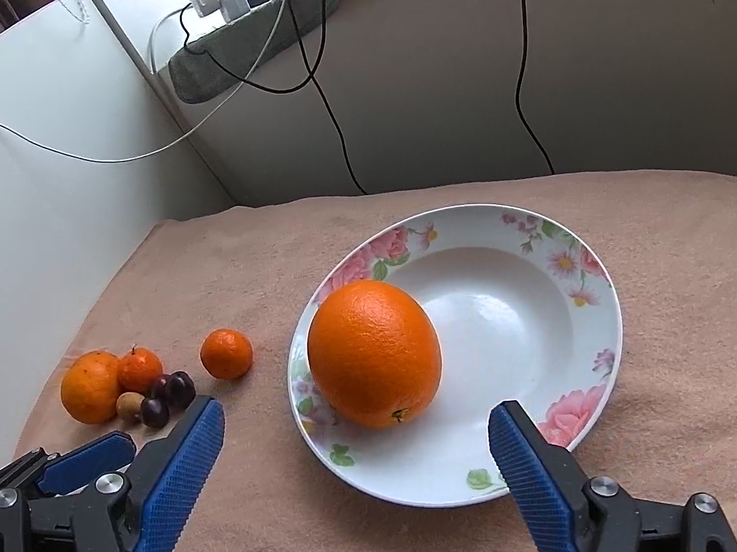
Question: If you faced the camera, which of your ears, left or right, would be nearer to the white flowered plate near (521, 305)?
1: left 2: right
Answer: 1: left

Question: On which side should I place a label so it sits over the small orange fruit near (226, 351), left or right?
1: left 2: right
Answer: 1: left

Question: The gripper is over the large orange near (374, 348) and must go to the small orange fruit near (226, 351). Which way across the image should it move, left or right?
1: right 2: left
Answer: 2: left

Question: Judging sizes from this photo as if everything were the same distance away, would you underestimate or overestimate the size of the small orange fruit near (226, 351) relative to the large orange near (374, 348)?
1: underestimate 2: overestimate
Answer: 1: underestimate

